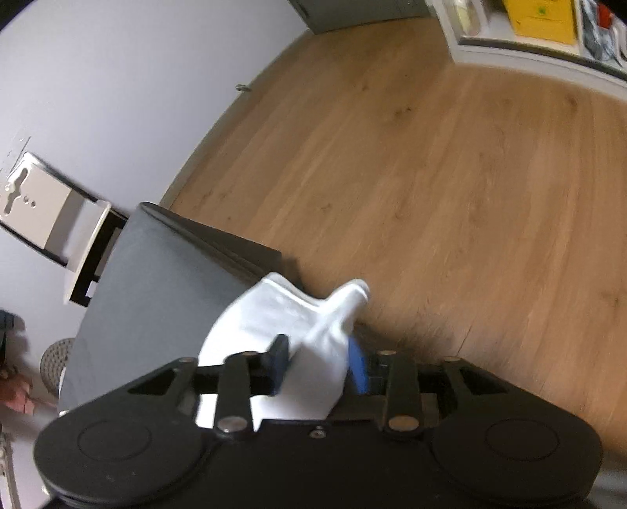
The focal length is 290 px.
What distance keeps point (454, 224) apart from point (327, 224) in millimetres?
370

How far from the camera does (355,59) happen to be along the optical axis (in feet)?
3.894

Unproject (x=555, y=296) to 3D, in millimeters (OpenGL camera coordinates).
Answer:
(502, -48, -473)

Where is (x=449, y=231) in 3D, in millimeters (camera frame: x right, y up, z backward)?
(315, 102, -658)

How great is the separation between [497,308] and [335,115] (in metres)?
0.930

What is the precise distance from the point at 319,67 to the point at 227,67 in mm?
575

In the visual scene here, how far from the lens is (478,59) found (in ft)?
2.522

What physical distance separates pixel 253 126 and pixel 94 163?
0.877 metres

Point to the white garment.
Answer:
(274, 313)

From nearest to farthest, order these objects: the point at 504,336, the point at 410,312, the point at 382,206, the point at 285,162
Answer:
1. the point at 504,336
2. the point at 410,312
3. the point at 382,206
4. the point at 285,162

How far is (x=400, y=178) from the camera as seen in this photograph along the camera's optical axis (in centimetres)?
78.6

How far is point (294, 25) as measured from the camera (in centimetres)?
153.2

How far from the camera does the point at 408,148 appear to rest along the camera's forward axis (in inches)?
31.91

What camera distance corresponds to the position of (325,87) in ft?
3.914

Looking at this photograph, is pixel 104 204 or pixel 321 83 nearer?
pixel 104 204

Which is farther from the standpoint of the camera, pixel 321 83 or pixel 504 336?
pixel 321 83

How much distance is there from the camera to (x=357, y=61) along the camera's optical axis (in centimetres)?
117.1

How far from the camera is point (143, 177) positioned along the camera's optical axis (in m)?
1.318
